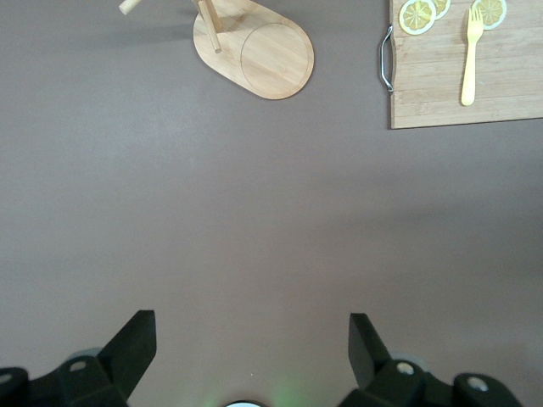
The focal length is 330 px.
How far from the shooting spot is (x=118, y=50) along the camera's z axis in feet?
1.89

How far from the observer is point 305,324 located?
0.68m

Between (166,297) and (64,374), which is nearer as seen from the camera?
(64,374)

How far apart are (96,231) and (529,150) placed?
2.779ft

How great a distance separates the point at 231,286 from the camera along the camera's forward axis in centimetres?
66.0

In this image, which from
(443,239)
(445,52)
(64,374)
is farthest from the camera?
(443,239)

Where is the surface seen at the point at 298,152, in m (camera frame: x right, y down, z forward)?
(0.045, -0.103, 0.615)

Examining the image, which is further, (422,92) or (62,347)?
(62,347)

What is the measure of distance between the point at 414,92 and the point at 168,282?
0.59 meters

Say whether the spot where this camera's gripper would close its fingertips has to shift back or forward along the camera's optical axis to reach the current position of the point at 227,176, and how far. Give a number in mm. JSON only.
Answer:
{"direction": "forward", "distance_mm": 456}

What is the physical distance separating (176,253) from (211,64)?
361mm

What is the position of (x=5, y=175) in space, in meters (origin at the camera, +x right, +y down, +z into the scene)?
(-0.504, -0.059, 0.612)

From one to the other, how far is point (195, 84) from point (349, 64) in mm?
278

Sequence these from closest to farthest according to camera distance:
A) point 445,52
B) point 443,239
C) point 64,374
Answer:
1. point 64,374
2. point 445,52
3. point 443,239

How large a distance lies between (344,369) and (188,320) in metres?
0.34

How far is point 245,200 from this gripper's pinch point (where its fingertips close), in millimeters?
473

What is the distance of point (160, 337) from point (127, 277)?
14.3cm

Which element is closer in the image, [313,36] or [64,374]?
[64,374]

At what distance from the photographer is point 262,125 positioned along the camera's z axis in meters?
0.60

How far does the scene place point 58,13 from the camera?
0.56 meters

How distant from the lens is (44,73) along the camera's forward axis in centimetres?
58.1

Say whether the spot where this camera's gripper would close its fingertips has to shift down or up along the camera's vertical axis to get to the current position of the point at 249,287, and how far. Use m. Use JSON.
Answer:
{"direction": "down", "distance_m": 0.098}

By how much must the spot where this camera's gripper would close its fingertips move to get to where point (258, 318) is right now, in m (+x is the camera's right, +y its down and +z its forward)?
(-0.022, 0.166, 0.510)

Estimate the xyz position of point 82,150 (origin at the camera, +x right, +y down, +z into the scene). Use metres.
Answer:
(-0.356, -0.105, 0.607)

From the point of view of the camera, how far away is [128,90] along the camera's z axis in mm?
589

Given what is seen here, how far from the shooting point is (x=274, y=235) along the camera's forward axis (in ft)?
2.11

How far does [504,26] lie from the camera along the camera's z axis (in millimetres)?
563
